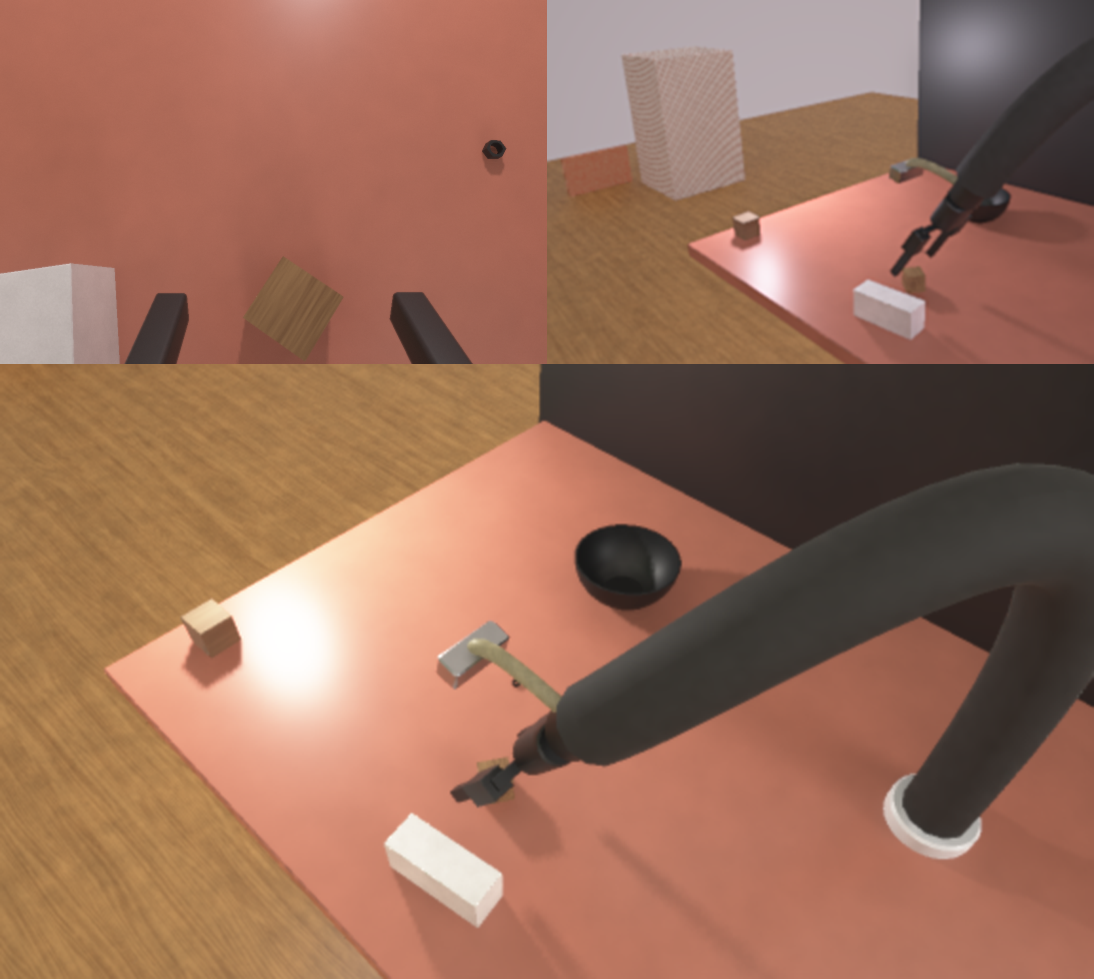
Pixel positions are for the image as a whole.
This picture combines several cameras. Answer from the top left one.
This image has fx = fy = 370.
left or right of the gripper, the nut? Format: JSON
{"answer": "right"}

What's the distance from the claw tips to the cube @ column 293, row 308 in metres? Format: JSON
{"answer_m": 0.017}

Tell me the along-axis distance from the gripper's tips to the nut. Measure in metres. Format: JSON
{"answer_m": 0.085}

